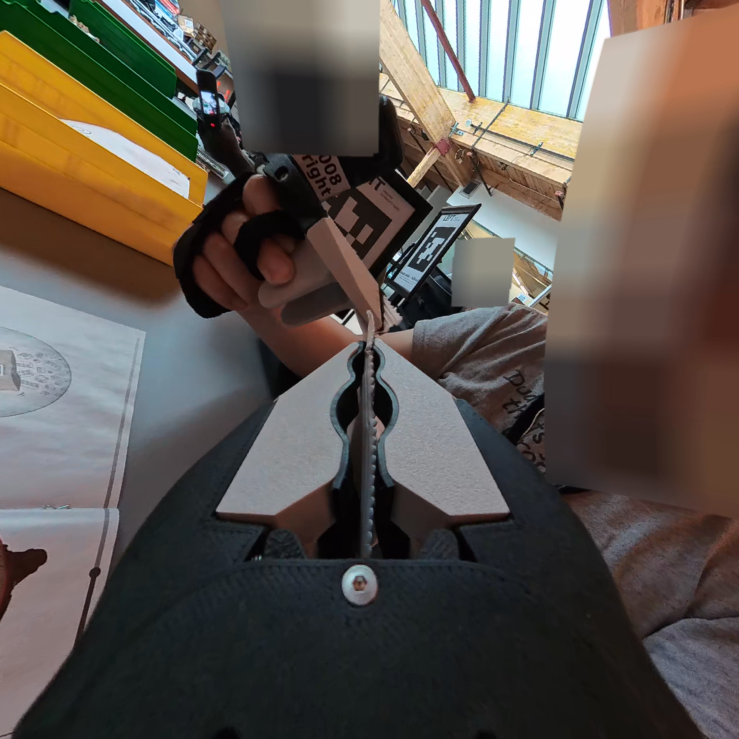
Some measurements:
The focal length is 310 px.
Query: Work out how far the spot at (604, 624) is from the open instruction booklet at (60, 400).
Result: I'd say 0.320m.
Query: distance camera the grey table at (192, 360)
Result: That's 0.349m.
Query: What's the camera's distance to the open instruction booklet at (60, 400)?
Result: Maybe 0.228m.
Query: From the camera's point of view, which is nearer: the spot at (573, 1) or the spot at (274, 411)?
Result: The spot at (274, 411) is closest.
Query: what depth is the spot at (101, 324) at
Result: The spot at (101, 324) sits about 0.301m away.
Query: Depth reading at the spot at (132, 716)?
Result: Depth: 0.038m.
